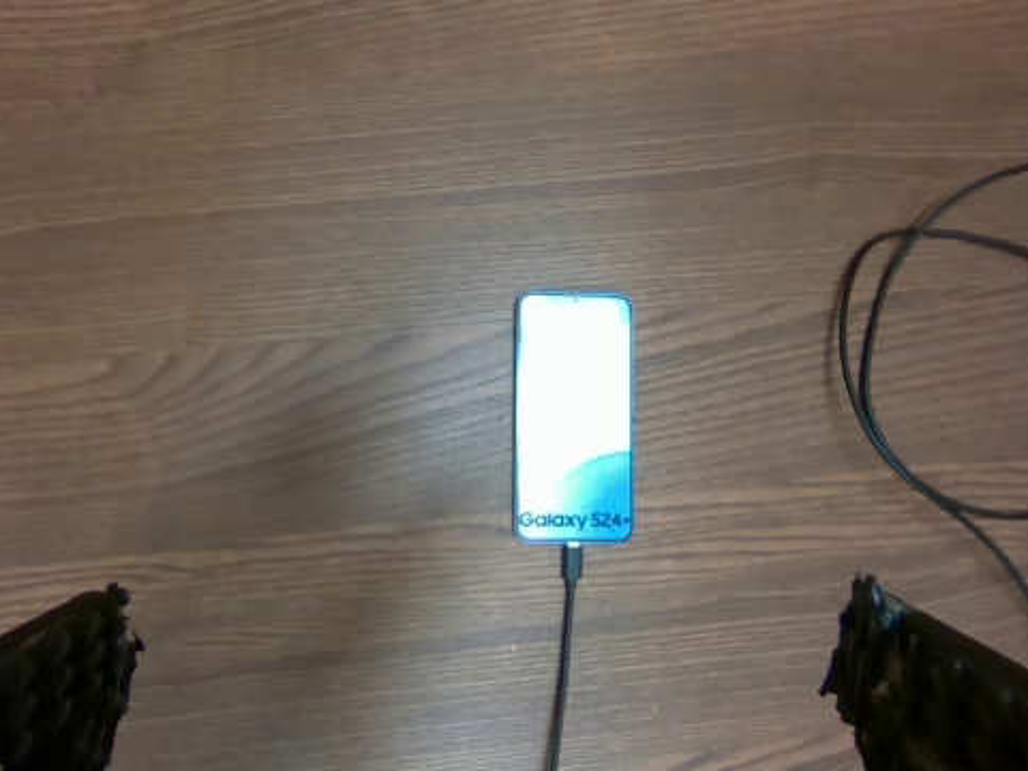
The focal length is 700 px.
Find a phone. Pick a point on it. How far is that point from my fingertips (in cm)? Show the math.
Where the fingertips would meet: at (455, 633), depth ≈ 9.5 cm
Phone: at (577, 365), depth ≈ 44.8 cm
Forward = object depth - fingertip depth = 44.8 - 9.5 = 35.3 cm
Right of the fingertips ≈ 7.5 cm
Down from the fingertips ≈ -4.8 cm
Total distance = √(forward² + right² + down²) = √(35.3² + 7.5² + (-4.8)²) = 36.4 cm
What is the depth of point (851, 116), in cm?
48.9
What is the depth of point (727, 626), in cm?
44.8
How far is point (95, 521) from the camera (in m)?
0.424
